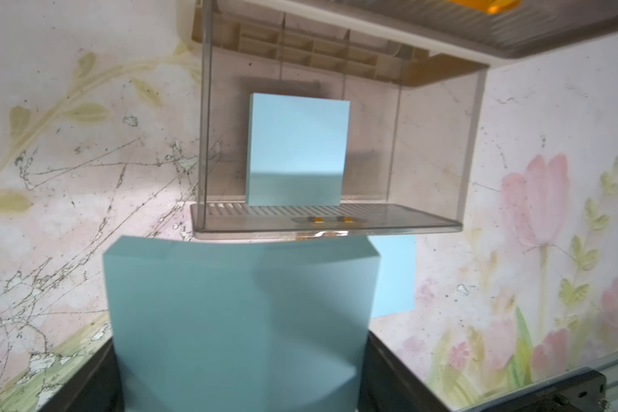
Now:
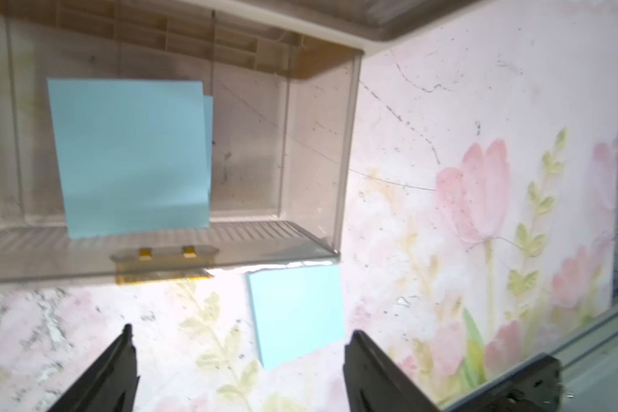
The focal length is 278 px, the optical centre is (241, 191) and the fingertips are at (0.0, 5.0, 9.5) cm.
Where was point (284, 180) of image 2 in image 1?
[392, 171]
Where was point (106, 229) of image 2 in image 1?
[272, 203]
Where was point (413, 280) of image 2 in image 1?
[473, 271]
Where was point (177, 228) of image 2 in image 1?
[320, 205]
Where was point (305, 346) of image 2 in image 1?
[380, 311]
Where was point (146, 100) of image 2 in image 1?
[311, 111]
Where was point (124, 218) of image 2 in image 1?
[287, 196]
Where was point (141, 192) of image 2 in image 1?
[299, 175]
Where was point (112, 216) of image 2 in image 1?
[279, 193]
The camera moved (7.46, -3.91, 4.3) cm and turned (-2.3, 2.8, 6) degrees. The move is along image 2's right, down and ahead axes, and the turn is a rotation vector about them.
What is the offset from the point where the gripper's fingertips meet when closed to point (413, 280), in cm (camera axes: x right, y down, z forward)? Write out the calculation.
Same point in image 1: (473, 271)
Lens distortion: small
Corrected for the turn = (473, 271) rotated by (2.3, -2.8, -6) degrees = (455, 234)
Shift in y = 234 - 280 = -46 px
Pixels from centre = 234 - 191 = 43 px
Depth = (focal length * move down - pixels from centre * move ahead) / shift = (278 * (-3.91) - 43 * 4.3) / (-46) = (-1086.98 - 184.9) / (-46) = -1271.88 / (-46) = 27.6 cm
Right of the camera: about 17.1 cm
Down from the camera: about 8.3 cm
From the fingertips = (right, down, depth) - fingertips = (17.1, 8.3, 27.6) - (0.0, 5.0, 9.5) = (17.1, 3.3, 18.1) cm
Is that point where the fingertips would close? no
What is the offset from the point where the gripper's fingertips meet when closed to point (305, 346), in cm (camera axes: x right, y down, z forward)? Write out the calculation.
Same point in image 1: (380, 311)
Lens distortion: small
Corrected for the turn = (380, 311) rotated by (2.3, -2.8, -6) degrees = (372, 282)
Shift in x = 372 - 305 = 67 px
Pixels from centre = 372 - 241 = 131 px
Depth = (focal length * move right - pixels from centre * move ahead) / shift = (278 * 7.46 - 131 * 4.3) / 67 = (2073.88 - 563.3) / 67 = 1510.58 / 67 = 22.5 cm
Right of the camera: about 5.2 cm
Down from the camera: about 11.8 cm
From the fingertips = (right, down, depth) - fingertips = (5.2, 11.8, 22.5) - (0.0, 5.0, 9.5) = (5.2, 6.8, 13.0) cm
Is that point where the fingertips would close? no
